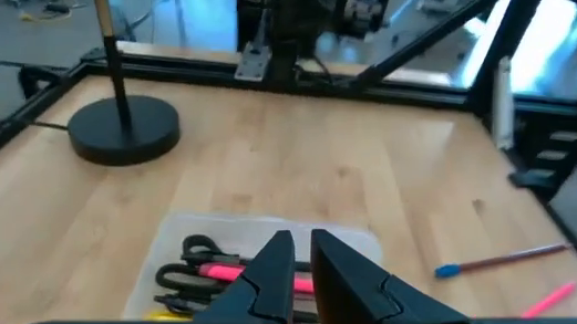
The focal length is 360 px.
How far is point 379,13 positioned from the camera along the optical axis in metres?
0.460

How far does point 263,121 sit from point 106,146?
238 millimetres

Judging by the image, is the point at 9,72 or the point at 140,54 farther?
the point at 9,72

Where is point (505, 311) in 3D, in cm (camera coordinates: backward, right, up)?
(-34.7, 20.7, -14.3)

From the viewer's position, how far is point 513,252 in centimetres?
40.8

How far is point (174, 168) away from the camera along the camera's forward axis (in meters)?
0.464

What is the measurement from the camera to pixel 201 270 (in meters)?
0.320

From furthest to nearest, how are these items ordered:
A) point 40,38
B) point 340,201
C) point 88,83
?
point 40,38 → point 88,83 → point 340,201

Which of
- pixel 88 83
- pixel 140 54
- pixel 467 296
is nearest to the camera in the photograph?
pixel 467 296

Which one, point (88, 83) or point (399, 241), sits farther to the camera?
point (88, 83)

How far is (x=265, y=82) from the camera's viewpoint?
25.89 inches

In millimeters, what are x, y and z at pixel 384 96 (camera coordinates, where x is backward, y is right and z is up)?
(-666, 173, 118)

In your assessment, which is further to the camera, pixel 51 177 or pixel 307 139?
pixel 307 139

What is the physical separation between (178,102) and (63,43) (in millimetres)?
2900

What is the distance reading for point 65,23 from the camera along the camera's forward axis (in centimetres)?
318.6

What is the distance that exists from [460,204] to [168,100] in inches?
18.70

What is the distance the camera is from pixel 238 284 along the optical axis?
0.070 meters

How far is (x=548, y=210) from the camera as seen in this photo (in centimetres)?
47.6

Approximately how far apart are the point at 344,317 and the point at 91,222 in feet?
1.245

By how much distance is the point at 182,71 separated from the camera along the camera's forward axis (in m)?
0.662

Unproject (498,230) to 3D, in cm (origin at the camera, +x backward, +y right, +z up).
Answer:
(-43.7, 25.0, -8.2)

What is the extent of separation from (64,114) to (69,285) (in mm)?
327
